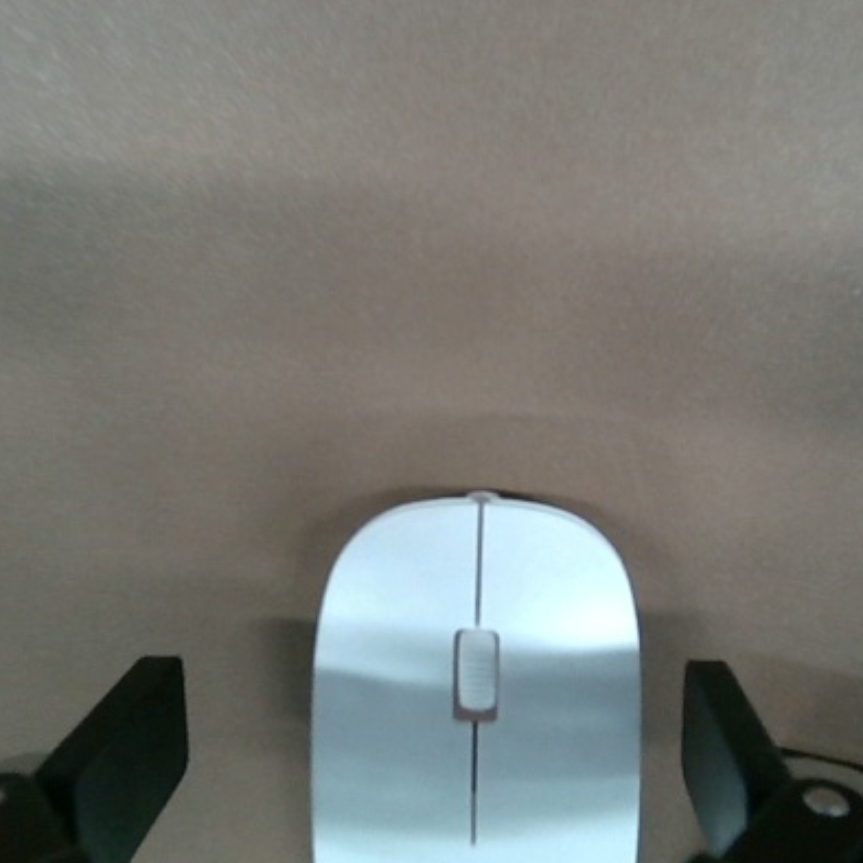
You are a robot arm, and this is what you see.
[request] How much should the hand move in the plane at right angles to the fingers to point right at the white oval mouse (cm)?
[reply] Right 0.8 cm, up 1.8 cm.
